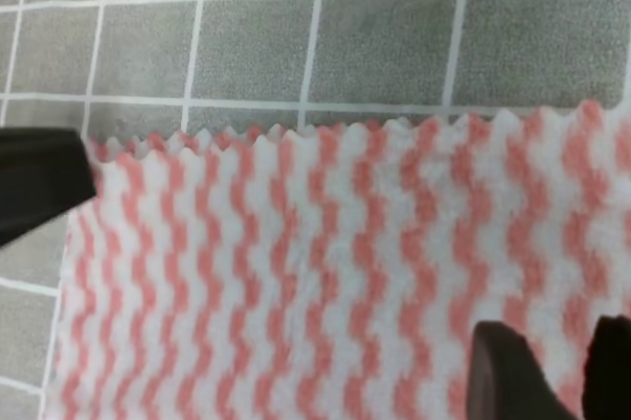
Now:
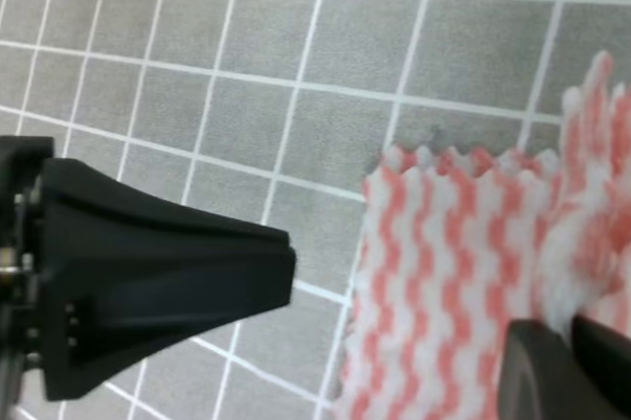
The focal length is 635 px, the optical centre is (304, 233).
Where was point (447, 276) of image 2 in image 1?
[133, 252]
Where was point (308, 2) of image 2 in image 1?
[10, 20]
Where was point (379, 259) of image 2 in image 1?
[79, 246]
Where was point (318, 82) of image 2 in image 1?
[23, 91]
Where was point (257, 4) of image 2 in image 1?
out of view
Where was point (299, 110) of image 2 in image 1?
[9, 118]
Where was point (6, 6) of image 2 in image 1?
out of view
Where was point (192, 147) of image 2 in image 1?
out of view
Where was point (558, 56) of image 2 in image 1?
[202, 49]
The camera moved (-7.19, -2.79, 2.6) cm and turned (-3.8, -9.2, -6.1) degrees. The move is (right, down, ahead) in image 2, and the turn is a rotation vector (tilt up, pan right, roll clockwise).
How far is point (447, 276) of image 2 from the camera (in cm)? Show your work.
Same point in image 1: (133, 252)
Lens distortion: small
Corrected for the turn = (133, 252) rotated by (3.8, 9.2, 6.1) degrees = (240, 197)
Disparity in x = 240 - 447 = -207 px
Pixels from centre = 240 - 304 = -64 px
Depth = (focal length * move right - pixels from centre * move ahead) / disparity = (635 * (-7.19) - (-64) * 2.6) / (-207) = (-4565.65 - (-166.4)) / (-207) = -4399.25 / (-207) = 21.3 cm
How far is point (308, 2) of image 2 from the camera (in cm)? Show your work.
Same point in image 1: (10, 20)
Lens distortion: small
Corrected for the turn = (10, 20) rotated by (3.8, 9.2, 6.1) degrees = (145, -39)
Disparity in x = 145 - 308 = -163 px
Pixels from centre = 145 - 304 = -159 px
Depth = (focal length * move right - pixels from centre * move ahead) / disparity = (635 * (-7.19) - (-159) * 2.6) / (-163) = (-4565.65 - (-413.4)) / (-163) = -4152.25 / (-163) = 25.5 cm
